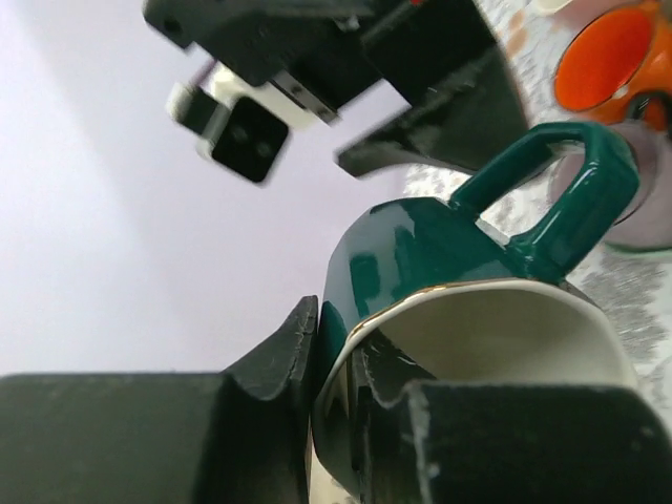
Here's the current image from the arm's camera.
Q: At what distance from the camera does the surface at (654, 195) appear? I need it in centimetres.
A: Around 28.6 cm.
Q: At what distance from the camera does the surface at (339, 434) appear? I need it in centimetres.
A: Around 9.9 cm.
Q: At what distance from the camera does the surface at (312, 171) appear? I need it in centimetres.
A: Around 70.9 cm.
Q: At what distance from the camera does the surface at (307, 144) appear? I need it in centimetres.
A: Around 70.7 cm.
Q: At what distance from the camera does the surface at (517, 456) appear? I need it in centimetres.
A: Around 3.0 cm.
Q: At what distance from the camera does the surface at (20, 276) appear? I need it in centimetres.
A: Around 53.0 cm.
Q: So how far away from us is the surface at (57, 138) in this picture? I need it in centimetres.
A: Around 55.2 cm.
